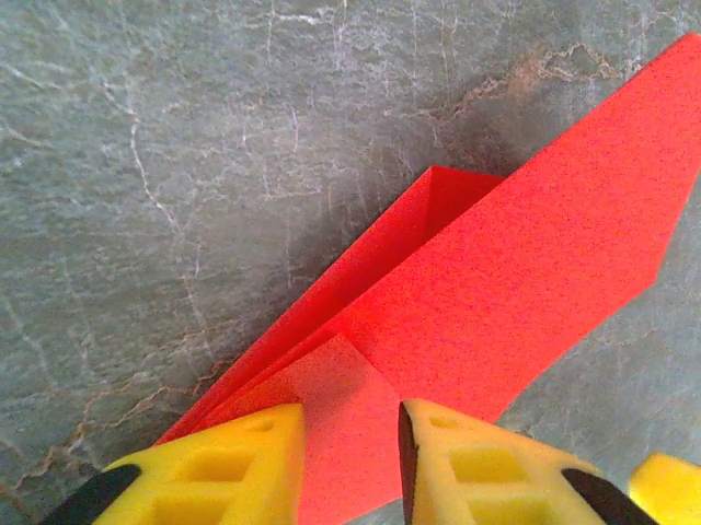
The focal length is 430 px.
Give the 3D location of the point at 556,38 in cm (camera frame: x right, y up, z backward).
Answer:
(6.4, 6.8, -13.0)

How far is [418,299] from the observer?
103mm

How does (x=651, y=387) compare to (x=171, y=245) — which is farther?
(x=651, y=387)

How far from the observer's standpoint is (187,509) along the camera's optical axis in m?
0.060

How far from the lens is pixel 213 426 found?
8.4cm

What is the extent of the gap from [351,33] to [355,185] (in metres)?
0.032

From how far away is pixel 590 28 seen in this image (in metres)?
0.138

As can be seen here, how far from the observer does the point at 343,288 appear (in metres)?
0.098

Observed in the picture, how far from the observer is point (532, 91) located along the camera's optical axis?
0.128m

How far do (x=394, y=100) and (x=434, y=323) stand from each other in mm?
55

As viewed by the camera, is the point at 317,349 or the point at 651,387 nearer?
the point at 317,349

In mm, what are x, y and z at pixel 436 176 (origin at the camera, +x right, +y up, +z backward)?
(23, 22, -110)

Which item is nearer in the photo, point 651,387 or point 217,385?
point 217,385

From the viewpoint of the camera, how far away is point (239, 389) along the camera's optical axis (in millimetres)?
87

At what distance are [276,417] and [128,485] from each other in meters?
0.027

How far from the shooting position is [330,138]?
0.306ft

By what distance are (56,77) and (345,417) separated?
86 mm

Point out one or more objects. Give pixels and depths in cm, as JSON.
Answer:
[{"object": "paper", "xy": [526, 264], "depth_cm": 11.8}]
